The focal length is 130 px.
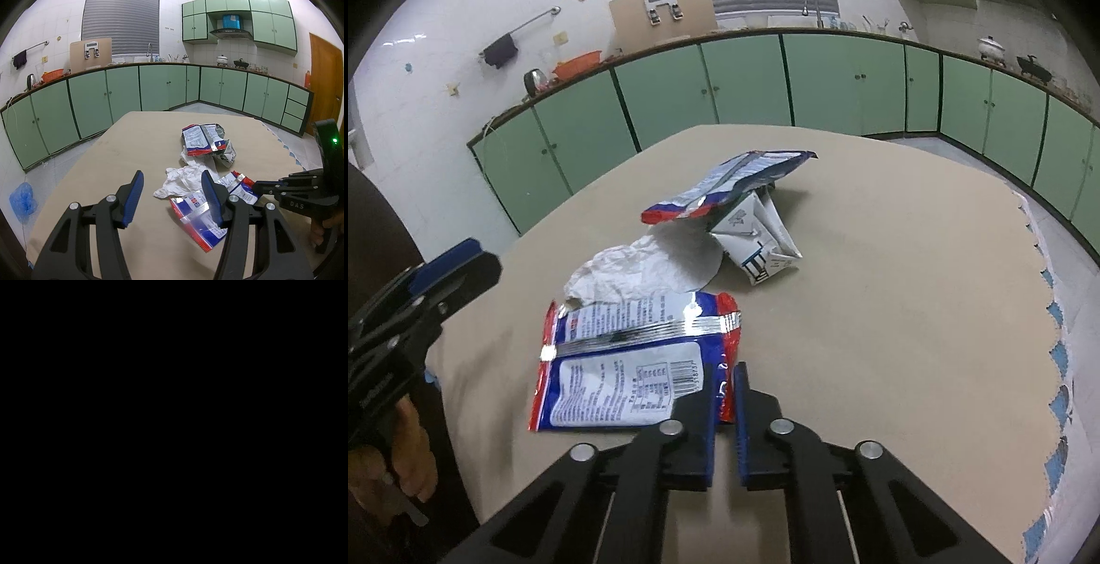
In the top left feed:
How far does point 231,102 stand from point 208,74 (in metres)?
0.68

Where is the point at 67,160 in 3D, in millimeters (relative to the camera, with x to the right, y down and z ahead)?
(-1042, 192, 998)

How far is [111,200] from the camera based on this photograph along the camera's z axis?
7.2 centimetres

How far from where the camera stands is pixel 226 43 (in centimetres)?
205.5

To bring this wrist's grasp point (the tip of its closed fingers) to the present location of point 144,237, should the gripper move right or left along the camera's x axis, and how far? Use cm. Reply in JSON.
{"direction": "left", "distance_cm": 3.6}

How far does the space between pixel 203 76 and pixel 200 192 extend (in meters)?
2.55

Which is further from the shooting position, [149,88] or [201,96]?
[201,96]

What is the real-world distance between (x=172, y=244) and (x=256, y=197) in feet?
0.47

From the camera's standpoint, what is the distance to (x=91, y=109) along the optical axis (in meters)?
1.22

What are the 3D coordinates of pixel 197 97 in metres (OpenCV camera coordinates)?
(0.488, -0.882, 2.536)

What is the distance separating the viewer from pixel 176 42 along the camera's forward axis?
223.1cm

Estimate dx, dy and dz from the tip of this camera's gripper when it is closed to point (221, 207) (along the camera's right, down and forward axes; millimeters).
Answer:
(31, 7, -58)

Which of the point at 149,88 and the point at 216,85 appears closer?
the point at 149,88

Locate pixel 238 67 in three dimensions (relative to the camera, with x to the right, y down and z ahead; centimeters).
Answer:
(121.2, -136.5, 197.3)

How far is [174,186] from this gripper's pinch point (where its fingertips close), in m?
0.07

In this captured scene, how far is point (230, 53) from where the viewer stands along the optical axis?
83.40 inches

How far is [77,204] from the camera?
0.202 ft

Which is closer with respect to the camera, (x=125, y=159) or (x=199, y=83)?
(x=125, y=159)

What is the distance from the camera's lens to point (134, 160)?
0.27 m

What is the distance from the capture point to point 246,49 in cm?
185.6

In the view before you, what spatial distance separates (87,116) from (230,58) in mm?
2758

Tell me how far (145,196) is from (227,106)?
238.9 cm

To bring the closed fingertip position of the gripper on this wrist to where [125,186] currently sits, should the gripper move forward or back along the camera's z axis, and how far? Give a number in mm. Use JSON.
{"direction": "back", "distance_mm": 38}

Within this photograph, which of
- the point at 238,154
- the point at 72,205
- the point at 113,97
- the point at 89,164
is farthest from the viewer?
the point at 113,97

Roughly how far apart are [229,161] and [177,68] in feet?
6.60

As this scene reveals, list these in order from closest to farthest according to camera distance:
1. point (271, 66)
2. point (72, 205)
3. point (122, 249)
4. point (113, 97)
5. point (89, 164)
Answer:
1. point (72, 205)
2. point (122, 249)
3. point (89, 164)
4. point (113, 97)
5. point (271, 66)

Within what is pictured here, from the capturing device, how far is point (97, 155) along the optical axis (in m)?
0.28
